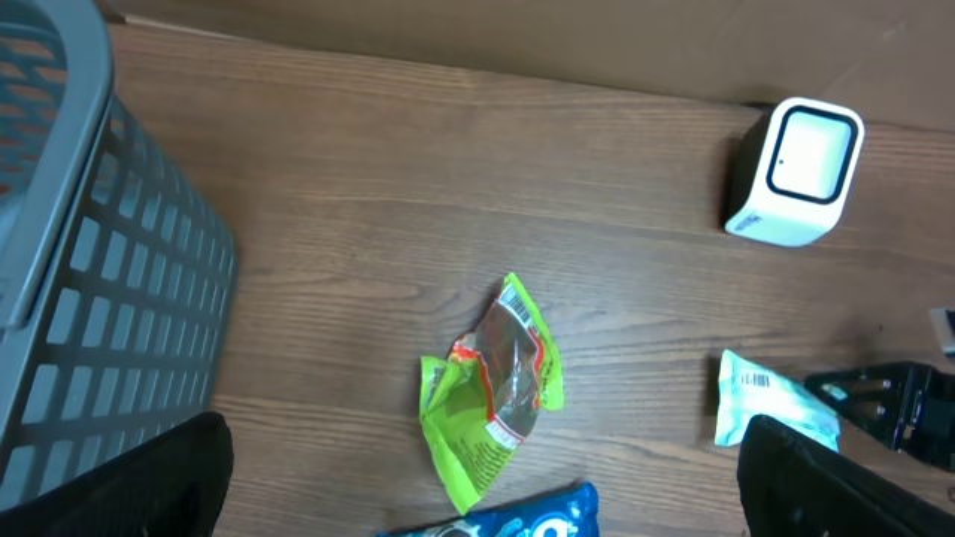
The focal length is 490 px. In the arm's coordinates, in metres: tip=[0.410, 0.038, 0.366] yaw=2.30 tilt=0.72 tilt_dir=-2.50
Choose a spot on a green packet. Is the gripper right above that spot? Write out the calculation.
Green packet: at (488, 387)
Spot straight below the gripper: (448, 410)
Error right in the picture ≈ 0.033 m
Error up in the picture ≈ 0.019 m
Picture right, in the arm's axes = (cos(yaw), sin(yaw)) = (cos(2.30), sin(2.30)) = (-0.666, 0.746)
Picture up, in the arm's axes = (-sin(yaw), cos(yaw)) = (-0.746, -0.666)
Move = error right × picture right + error up × picture up = 0.033 × (-0.666, 0.746) + 0.019 × (-0.746, -0.666) = (-0.036, 0.012) m
Goal = tip + move = (0.410, 0.038) + (-0.036, 0.012) = (0.374, 0.050) m
Distance to move = √((-0.036)² + 0.012²) = 0.038 m
Lined up (within 0.02 m)? 0.038 ≥ 0.02, so no
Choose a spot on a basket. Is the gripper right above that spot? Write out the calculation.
Basket: at (117, 248)
Spot straight below the gripper: (448, 410)
Error right in the picture ≈ -0.190 m
Error up in the picture ≈ 0.088 m
Picture right, in the arm's axes = (cos(yaw), sin(yaw)) = (cos(2.30), sin(2.30)) = (-0.666, 0.746)
Picture up, in the arm's axes = (-sin(yaw), cos(yaw)) = (-0.746, -0.666)
Move = error right × picture right + error up × picture up = -0.190 × (-0.666, 0.746) + 0.088 × (-0.746, -0.666) = (0.061, -0.200) m
Goal = tip + move = (0.410, 0.038) + (0.061, -0.200) = (0.471, -0.162) m
Distance to move = √(0.061² + (-0.200)²) = 0.209 m
Lined up (within 0.02 m)? 0.209 ≥ 0.02, so no
